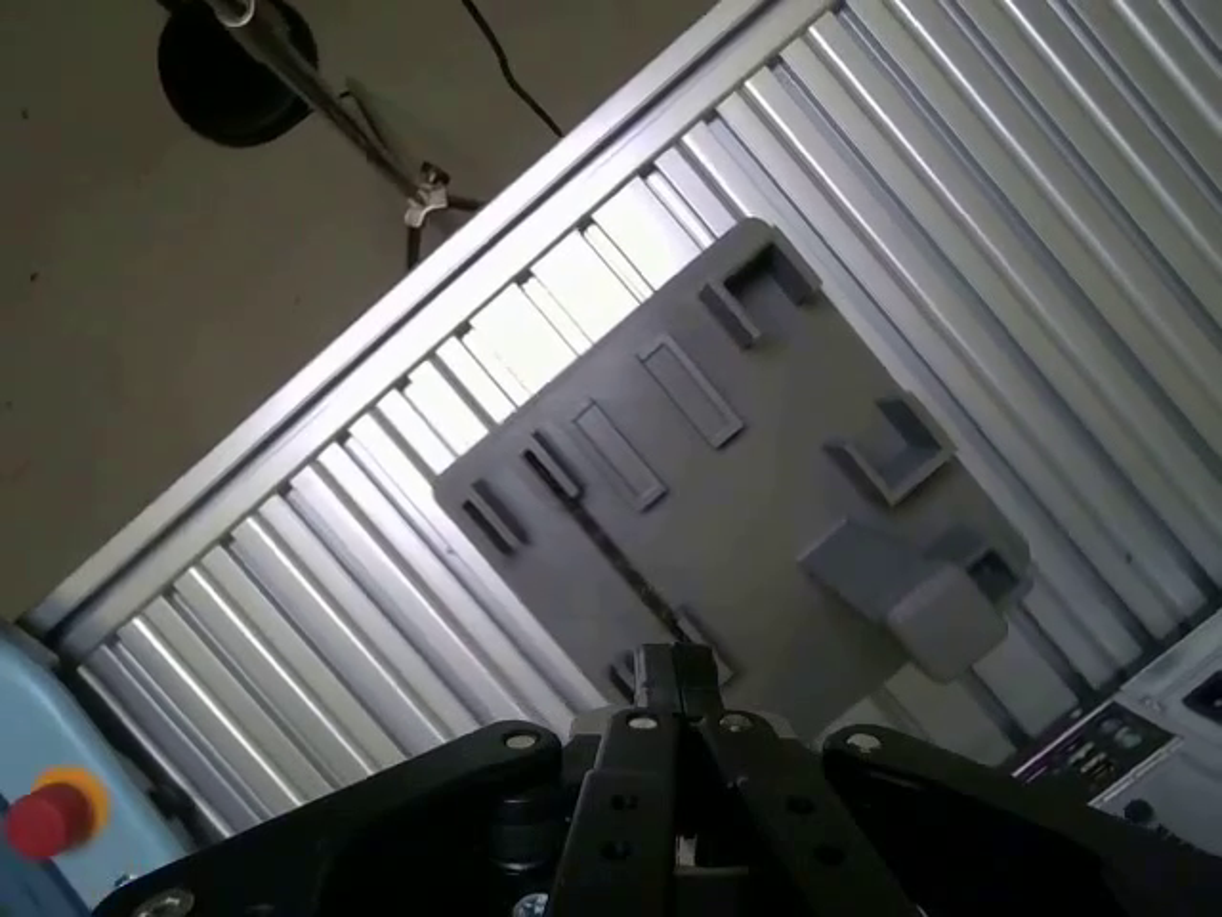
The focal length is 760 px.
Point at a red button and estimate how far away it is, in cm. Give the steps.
Position in the image: (48, 820)
Endpoints: (34, 791), (64, 851)
Span in pixels = sqrt((64 - 34)^2 + (851 - 791)^2) = 67 px
True span ≈ 2.9 cm
Distance = focal length * true span / span in pixels = 760 * 2.9 / 67 = 32.9 cm
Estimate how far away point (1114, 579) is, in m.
0.369
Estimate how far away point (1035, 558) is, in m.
0.370
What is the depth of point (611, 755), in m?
0.107
